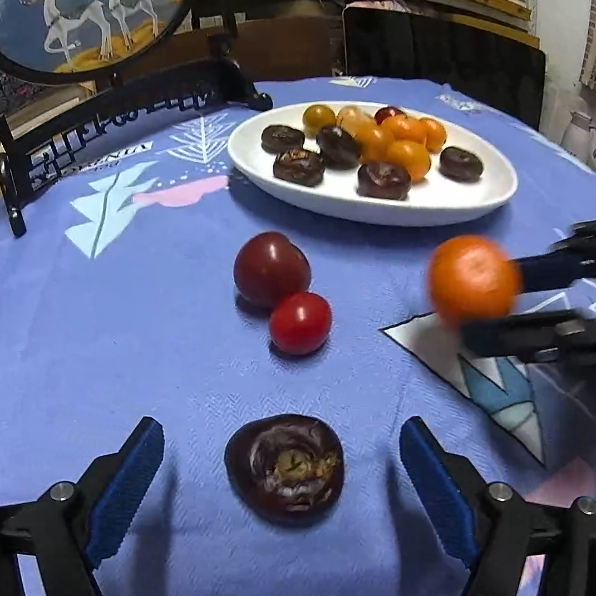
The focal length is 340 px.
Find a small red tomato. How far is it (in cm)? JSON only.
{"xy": [300, 322], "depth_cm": 15.3}
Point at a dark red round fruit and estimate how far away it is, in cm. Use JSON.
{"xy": [271, 269], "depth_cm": 16.2}
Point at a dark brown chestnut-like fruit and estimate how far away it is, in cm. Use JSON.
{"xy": [284, 469], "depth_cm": 11.5}
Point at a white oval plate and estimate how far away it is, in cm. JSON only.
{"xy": [397, 211], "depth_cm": 18.3}
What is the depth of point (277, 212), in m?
0.24
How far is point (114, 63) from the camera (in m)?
0.29
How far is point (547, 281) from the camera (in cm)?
12.7
